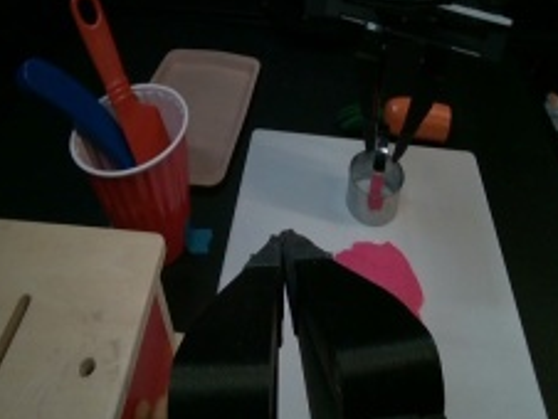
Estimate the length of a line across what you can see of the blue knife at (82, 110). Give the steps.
True size ≈ 2.8 cm
Edge pixels: (71, 123), (96, 96)
Apparent size = √((96 − 71)² + (123 − 96)²) = 37 px
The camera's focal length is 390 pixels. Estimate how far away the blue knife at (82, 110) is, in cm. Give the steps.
Depth = focal length × true size ÷ apparent size = 390 × 2.8 ÷ 37 = 29.5 cm
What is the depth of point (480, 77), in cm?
54.5
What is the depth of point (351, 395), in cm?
7.1
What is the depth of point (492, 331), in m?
0.328
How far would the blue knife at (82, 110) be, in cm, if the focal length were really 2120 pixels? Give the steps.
Depth = focal length × true size ÷ apparent size = 2120 × 2.8 ÷ 37 = 160.4 cm
